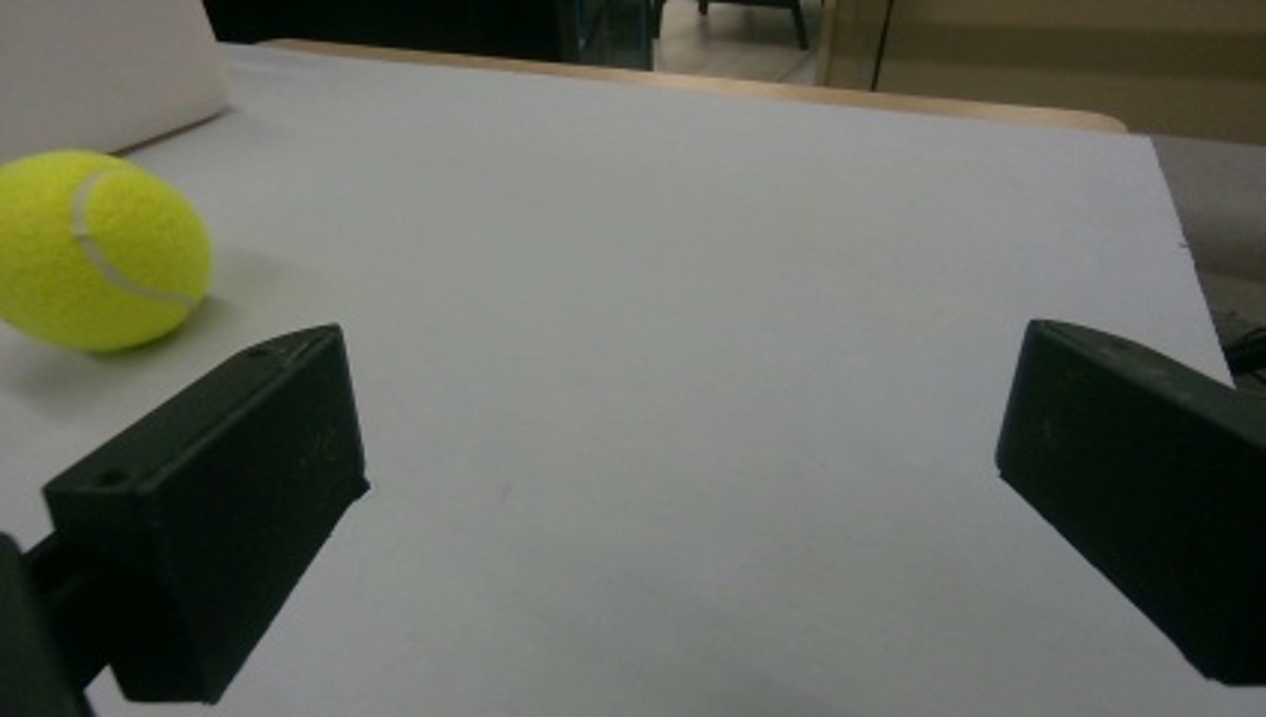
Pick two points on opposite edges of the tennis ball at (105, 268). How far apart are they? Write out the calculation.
True size ≈ 6.3 cm
Edges: (105, 156), (105, 351)
Size in the image = 351 − 156 = 195 px
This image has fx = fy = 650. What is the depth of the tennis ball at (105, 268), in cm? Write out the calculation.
Distance = focal length × true size / size in the image = 650 × 6.3 / 195 = 21.0 cm
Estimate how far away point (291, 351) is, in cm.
8.0
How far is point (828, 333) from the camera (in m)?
0.21
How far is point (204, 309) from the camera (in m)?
0.25
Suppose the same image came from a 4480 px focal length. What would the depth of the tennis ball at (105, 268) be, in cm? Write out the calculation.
Distance = focal length × true size / size in the image = 4480 × 6.3 / 195 = 144.7 cm
